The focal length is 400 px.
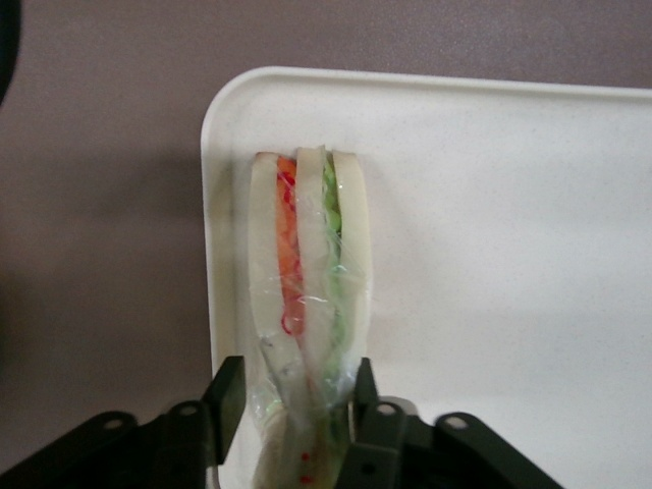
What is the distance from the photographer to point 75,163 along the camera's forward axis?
19.5 cm

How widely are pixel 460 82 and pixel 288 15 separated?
0.080m

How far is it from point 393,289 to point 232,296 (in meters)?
0.085

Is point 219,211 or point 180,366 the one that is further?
point 180,366

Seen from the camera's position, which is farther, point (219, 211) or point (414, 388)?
point (414, 388)

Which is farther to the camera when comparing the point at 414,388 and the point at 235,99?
the point at 414,388

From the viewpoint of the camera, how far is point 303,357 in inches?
5.24

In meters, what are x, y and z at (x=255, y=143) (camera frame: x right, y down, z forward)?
(-0.034, -0.050, 0.185)

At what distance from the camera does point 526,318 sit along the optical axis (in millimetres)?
210

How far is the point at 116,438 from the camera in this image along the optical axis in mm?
103

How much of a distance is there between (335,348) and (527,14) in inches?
6.27

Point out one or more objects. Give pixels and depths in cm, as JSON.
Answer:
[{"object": "sandwich", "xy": [311, 306], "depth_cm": 13.8}]

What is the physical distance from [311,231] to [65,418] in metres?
0.218

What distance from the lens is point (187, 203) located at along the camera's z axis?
199mm

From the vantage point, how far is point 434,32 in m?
0.170

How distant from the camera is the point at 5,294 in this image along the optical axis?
221mm

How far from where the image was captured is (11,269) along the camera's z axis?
21.6 centimetres

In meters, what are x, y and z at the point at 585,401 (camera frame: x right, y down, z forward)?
(0.148, 0.088, 0.226)
